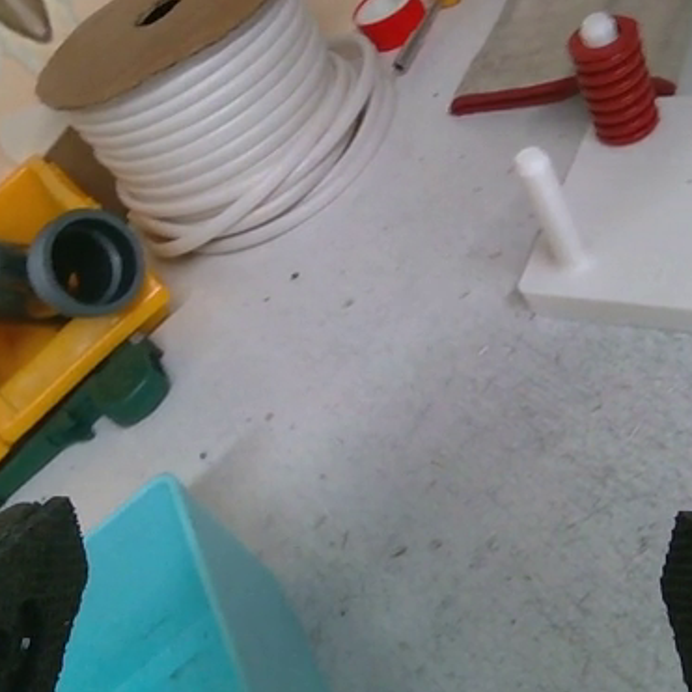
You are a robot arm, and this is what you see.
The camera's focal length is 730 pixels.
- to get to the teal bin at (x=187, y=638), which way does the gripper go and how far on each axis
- left by 7.8 centimetres, down by 17.9 centimetres and forward by 12.9 centimetres
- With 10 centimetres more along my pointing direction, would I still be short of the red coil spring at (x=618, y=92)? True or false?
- true
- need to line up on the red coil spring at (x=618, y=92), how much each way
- right by 10.0 centimetres and up by 1.5 centimetres
